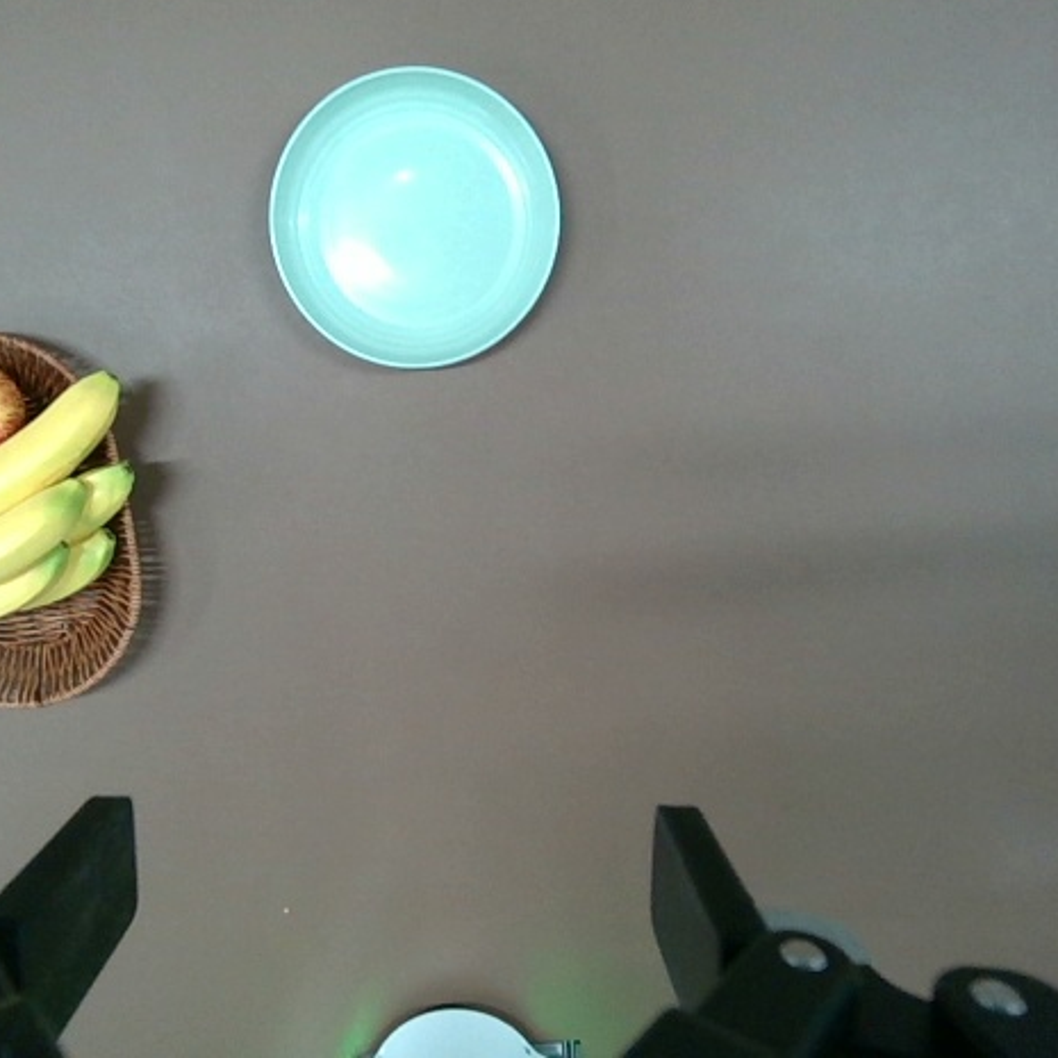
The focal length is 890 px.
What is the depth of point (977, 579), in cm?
66.8
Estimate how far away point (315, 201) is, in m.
0.62
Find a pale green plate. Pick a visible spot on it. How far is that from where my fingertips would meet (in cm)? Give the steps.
Where the fingertips would meet: at (395, 855), depth ≈ 16.4 cm
Pale green plate: at (415, 219), depth ≈ 62.1 cm
Forward = object depth - fingertip depth = 62.1 - 16.4 = 45.7 cm
Right of the fingertips ≈ -1.5 cm
Down from the fingertips ≈ -27.5 cm
Straight-line distance = sqrt(forward^2 + right^2 + down^2) = sqrt(45.7^2 + (-1.5)^2 + (-27.5)^2) = 53.4 cm
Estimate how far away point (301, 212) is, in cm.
61.4
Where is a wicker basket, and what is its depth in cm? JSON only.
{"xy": [14, 651], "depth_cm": 67.9}
